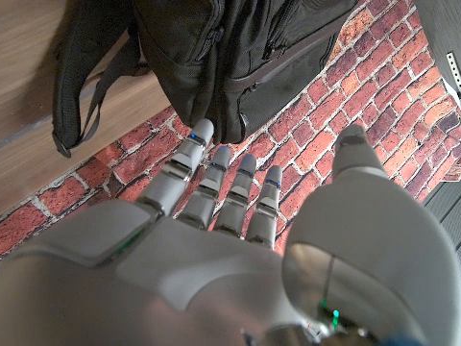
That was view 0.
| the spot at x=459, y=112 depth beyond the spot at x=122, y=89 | 0.456 metres |
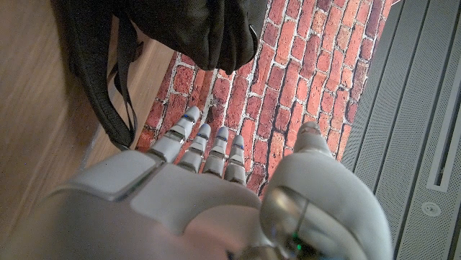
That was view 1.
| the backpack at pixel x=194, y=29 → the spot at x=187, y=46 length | 0.023 metres |
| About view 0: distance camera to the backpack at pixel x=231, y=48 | 0.206 metres |
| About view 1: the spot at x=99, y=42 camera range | 0.189 metres |
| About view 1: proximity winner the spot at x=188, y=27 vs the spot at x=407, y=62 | The spot at x=188, y=27 |
